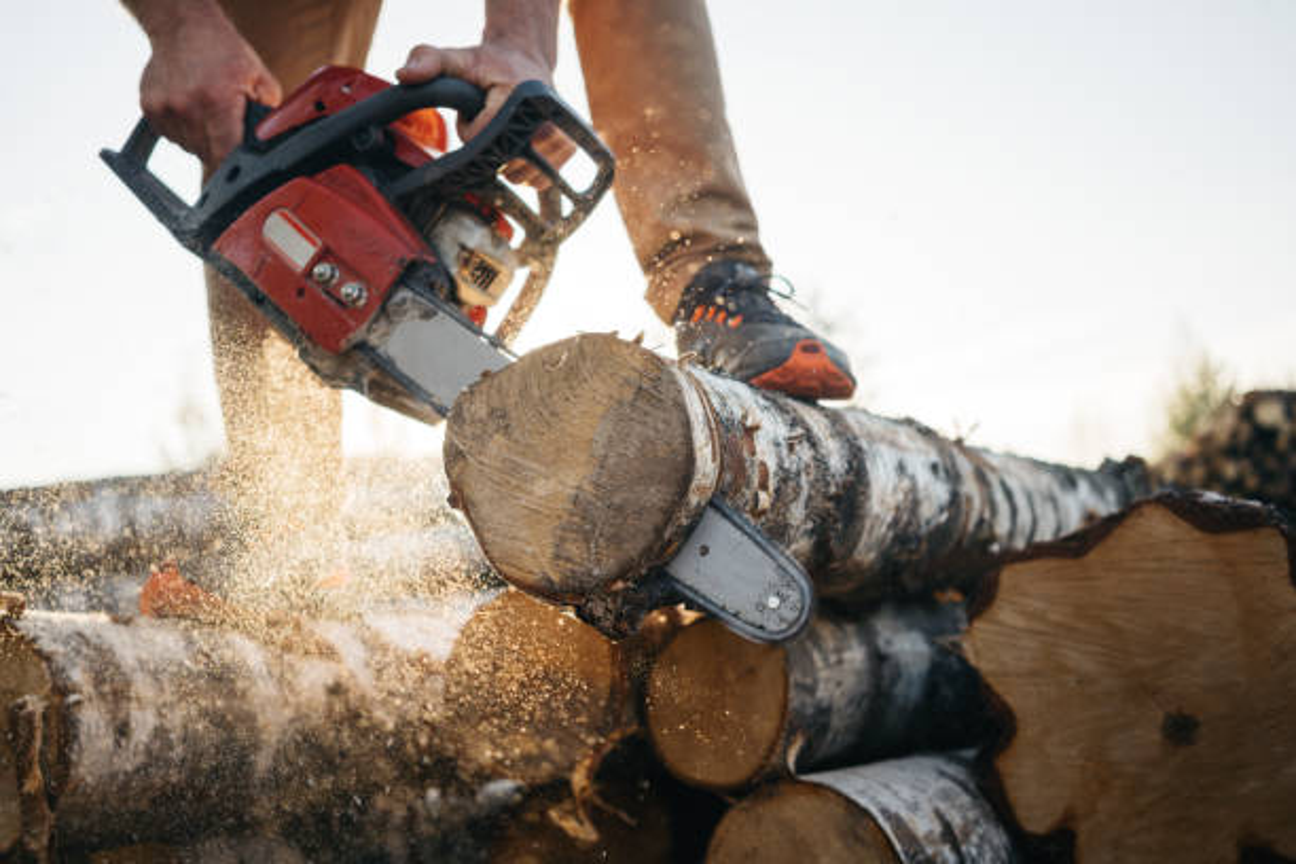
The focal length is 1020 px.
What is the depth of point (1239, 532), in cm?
67.7
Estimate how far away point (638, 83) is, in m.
1.19
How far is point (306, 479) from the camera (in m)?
1.23
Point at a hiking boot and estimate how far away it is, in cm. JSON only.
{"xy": [757, 335], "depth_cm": 90.3}
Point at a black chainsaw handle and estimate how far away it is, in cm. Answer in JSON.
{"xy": [270, 157], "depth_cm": 97.3}
